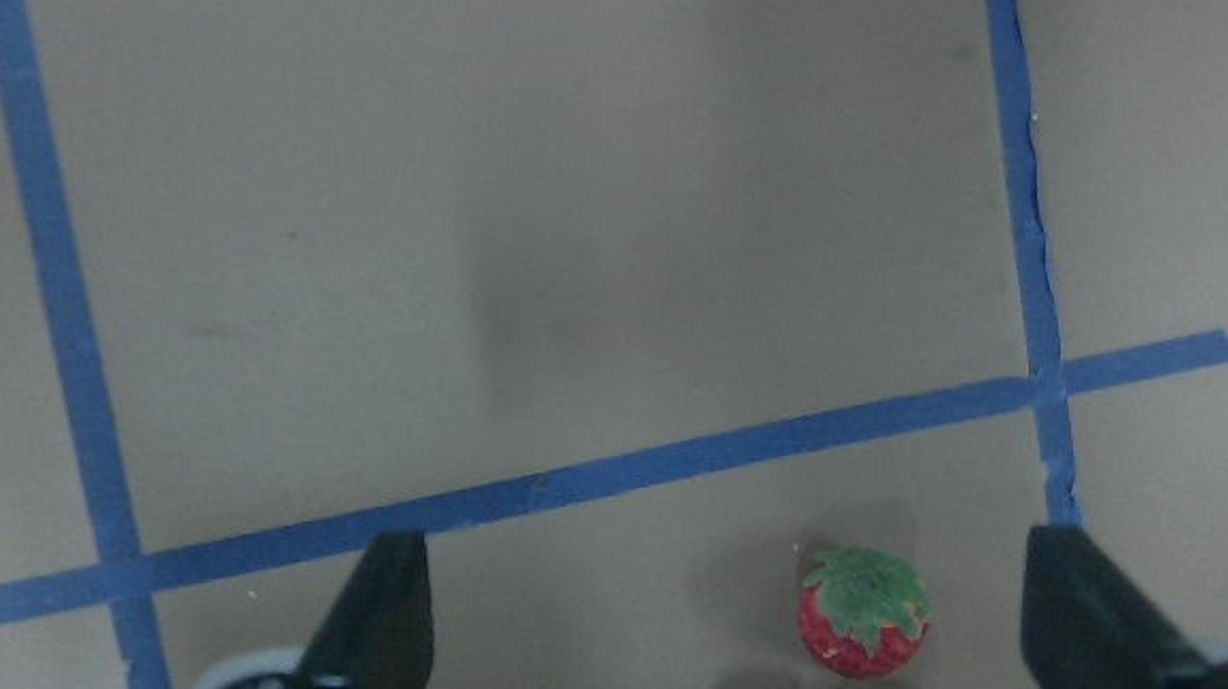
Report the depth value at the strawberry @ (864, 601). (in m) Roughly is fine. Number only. 0.24
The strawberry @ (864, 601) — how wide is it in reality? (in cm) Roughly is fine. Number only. 3
